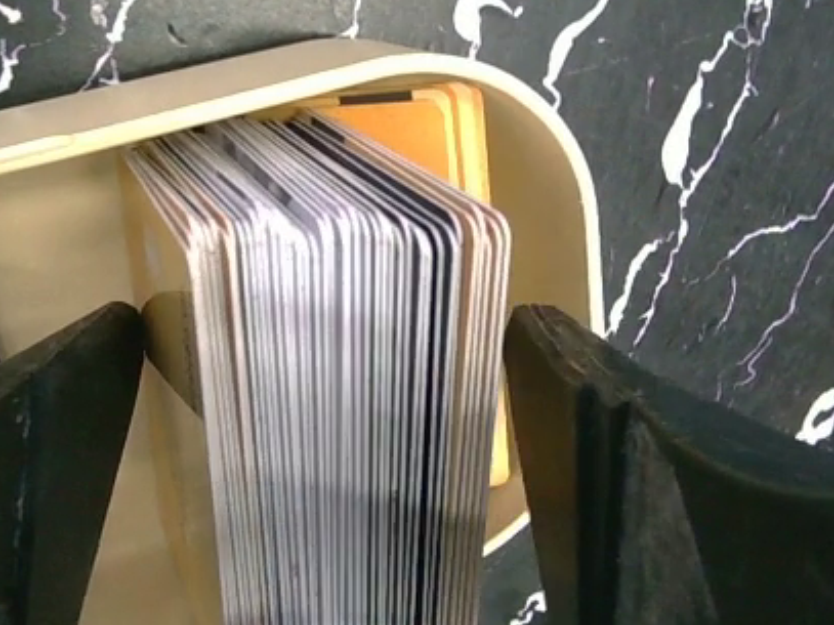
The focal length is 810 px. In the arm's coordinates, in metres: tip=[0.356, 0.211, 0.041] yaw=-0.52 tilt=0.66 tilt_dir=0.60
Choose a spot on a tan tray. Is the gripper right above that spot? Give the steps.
Tan tray: pixel (46, 230)
Where the gripper would land: (324, 317)
Gap right in the image ≈ -0.047 m
Gap up in the image ≈ 0.015 m
Image right, in the arm's axes = (cos(yaw), sin(yaw)) = (cos(-0.52), sin(-0.52)) = (0.868, -0.497)
Image up, in the arm's axes = (-sin(yaw), cos(yaw)) = (0.497, 0.868)
Move = gap right · image right + gap up · image up = -0.047 · (0.868, -0.497) + 0.015 · (0.497, 0.868) = (-0.033, 0.036) m
Goal = tip + move = (0.356, 0.211) + (-0.033, 0.036) = (0.323, 0.247) m
Length of the move = √((-0.033)² + 0.036²) = 0.049 m
Lined up (within 0.02 m)? 0.049 ≥ 0.02, so no
